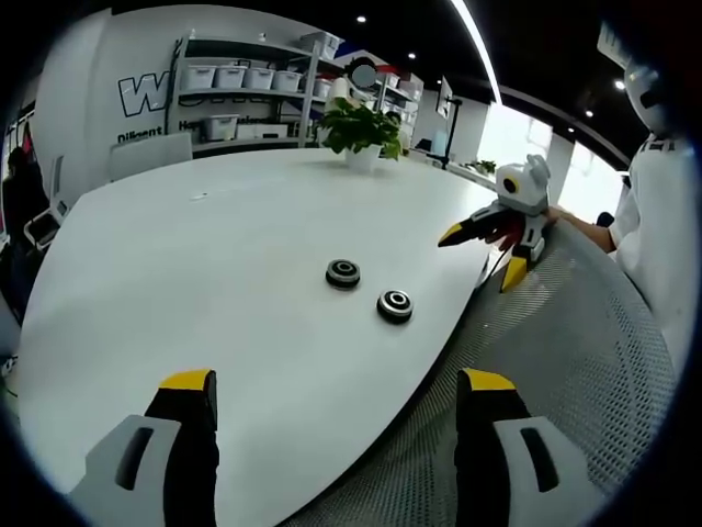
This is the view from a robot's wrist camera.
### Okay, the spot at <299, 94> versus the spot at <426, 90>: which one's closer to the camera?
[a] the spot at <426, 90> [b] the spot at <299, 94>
[b]

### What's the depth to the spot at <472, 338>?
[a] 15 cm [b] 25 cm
[b]

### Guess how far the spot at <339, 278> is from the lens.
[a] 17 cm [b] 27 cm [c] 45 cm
[b]

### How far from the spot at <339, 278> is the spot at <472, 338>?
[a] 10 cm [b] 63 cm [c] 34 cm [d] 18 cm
[d]

